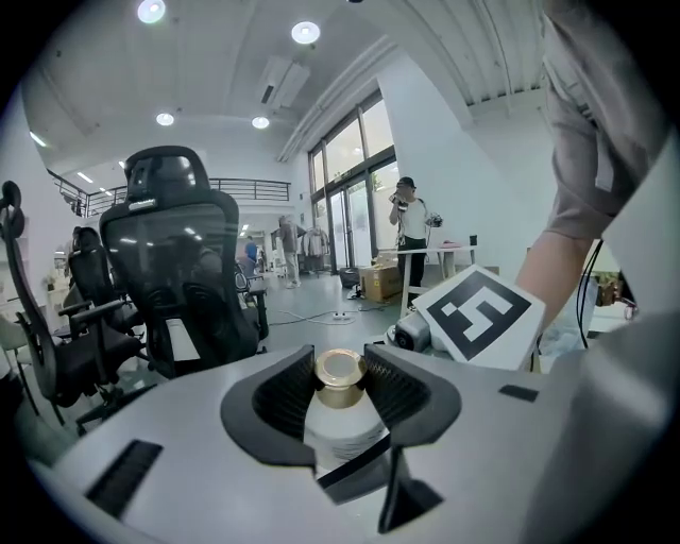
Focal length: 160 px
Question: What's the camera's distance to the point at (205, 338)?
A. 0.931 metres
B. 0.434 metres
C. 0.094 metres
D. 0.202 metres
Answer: B

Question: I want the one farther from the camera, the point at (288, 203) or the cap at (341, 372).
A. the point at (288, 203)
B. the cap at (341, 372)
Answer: A

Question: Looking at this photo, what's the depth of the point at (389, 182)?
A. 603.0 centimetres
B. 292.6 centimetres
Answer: B

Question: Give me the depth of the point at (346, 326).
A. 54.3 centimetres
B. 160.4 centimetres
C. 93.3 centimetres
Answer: B

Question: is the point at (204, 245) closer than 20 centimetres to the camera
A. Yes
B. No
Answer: B

